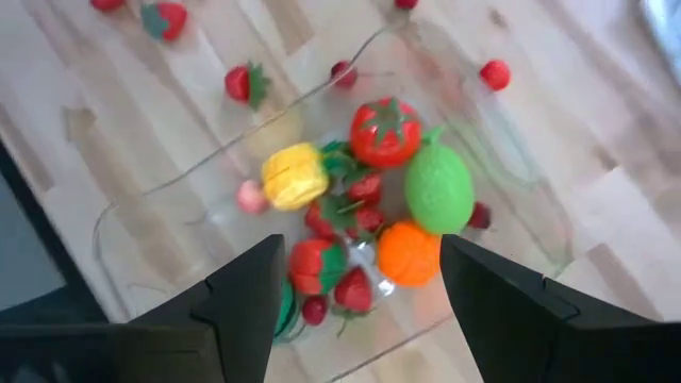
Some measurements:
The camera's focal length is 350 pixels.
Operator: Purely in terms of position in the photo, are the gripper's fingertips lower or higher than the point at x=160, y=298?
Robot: higher
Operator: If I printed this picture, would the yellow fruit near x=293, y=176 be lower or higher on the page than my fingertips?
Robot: higher
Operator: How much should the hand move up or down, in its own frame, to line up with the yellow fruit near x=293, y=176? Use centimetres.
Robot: down: 2.8
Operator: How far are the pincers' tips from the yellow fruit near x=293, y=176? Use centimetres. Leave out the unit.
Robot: 16.6
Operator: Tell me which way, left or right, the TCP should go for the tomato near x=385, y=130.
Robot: right
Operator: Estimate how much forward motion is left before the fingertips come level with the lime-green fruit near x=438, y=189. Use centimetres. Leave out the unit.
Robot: 13.8
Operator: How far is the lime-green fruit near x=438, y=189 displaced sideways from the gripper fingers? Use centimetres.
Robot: right: 6.1
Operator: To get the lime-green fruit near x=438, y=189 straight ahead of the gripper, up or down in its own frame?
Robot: down
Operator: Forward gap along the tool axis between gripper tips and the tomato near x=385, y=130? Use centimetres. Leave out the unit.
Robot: 15.1
